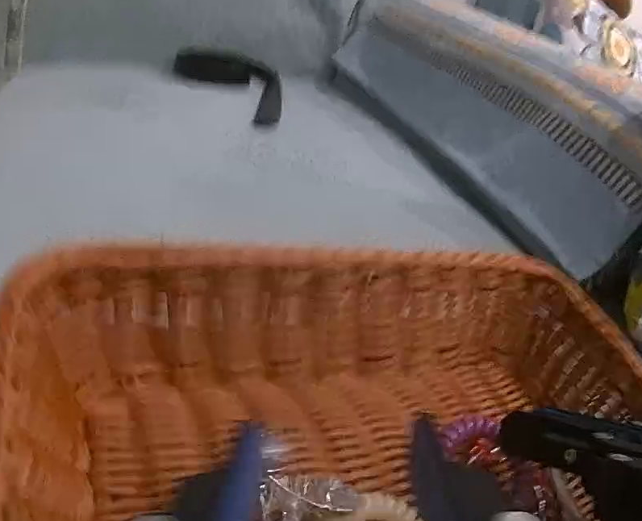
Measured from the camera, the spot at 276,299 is 22.0 centimetres away.
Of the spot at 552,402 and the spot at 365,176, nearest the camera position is the spot at 552,402.
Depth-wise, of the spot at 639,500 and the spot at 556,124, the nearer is the spot at 639,500.
